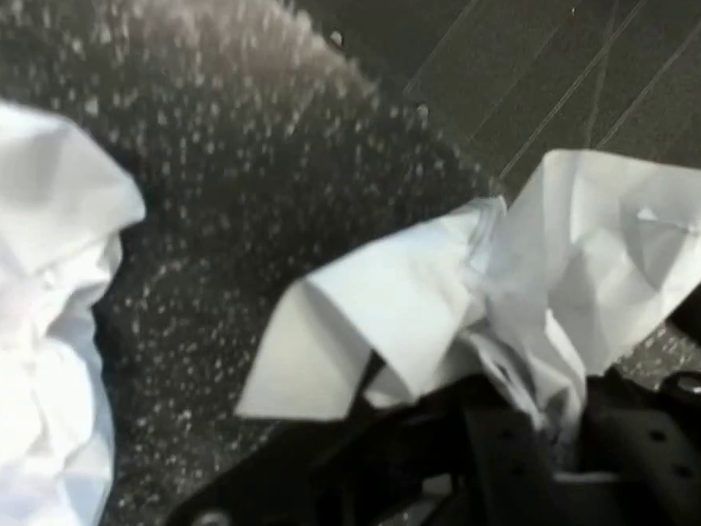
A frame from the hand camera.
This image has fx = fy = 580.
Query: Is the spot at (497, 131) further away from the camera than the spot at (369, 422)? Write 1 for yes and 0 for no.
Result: 1
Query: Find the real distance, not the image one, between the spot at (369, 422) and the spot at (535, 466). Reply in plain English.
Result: Approximately 1.3 inches.
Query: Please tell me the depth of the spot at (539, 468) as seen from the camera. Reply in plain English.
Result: That's 3.4 inches.
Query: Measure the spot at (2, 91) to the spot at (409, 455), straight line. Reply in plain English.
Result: They're about 5.7 inches apart.
